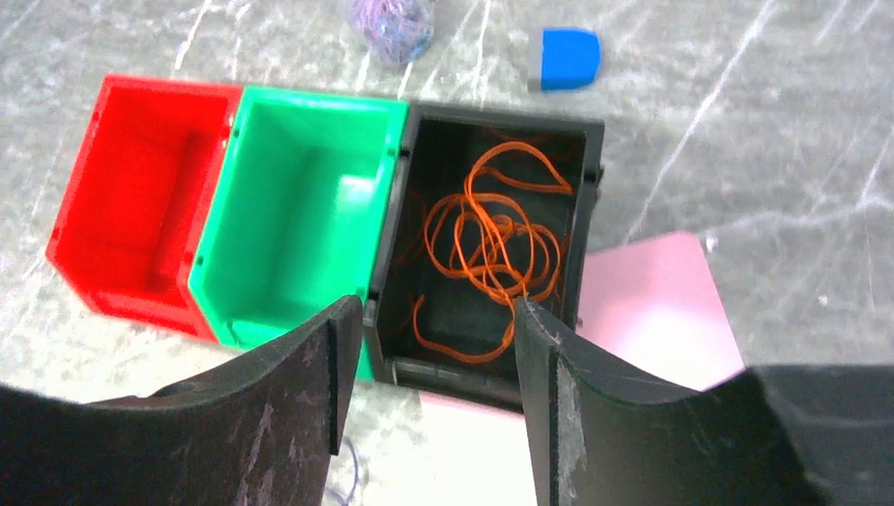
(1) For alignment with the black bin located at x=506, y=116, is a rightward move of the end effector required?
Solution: yep
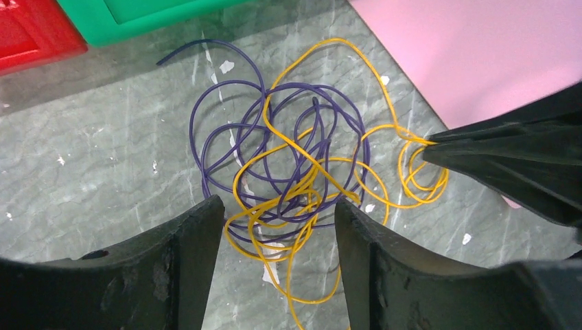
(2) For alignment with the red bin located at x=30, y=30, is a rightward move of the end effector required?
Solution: nope
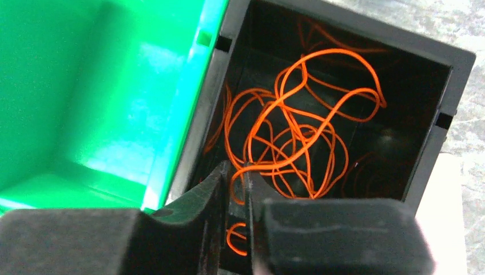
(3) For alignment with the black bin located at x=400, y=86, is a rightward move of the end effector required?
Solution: yep
